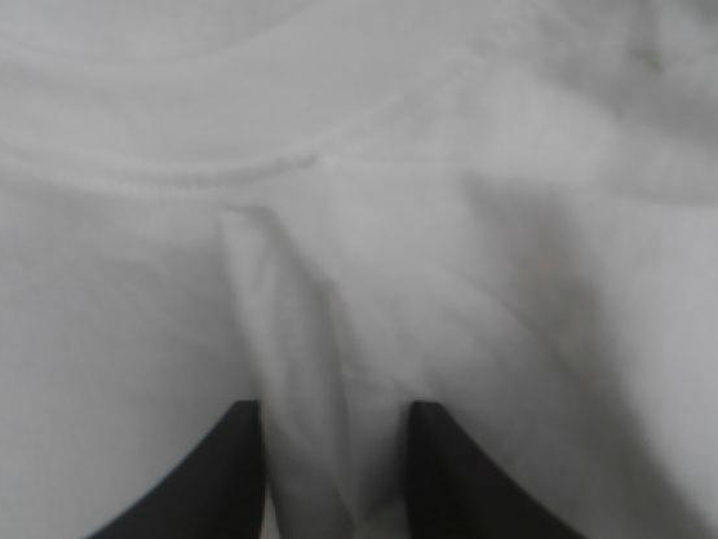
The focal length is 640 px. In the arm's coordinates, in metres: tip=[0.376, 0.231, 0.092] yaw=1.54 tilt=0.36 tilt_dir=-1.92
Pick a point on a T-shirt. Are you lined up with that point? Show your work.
T-shirt: at (114, 323)
Where the gripper would land: (337, 448)
Gap right in the picture: about -0.050 m
Gap up in the picture: about 0.018 m
Picture right, in the arm's axes = (cos(yaw), sin(yaw)) = (cos(1.54), sin(1.54)) = (0.031, 1.000)
Picture up, in the arm's axes = (-sin(yaw), cos(yaw)) = (-1.000, 0.031)
Move = gap right * picture right + gap up * picture up = -0.050 * (0.031, 1.000) + 0.018 * (-1.000, 0.031) = (-0.020, -0.049) m
Target = tip + move = (0.376, 0.231) + (-0.020, -0.049) = (0.356, 0.182) m
Length of the move = sqrt((-0.020)^2 + (-0.049)^2) = 0.053 m
Lined up (within 0.02 m)? 0.053 >= 0.02, so no
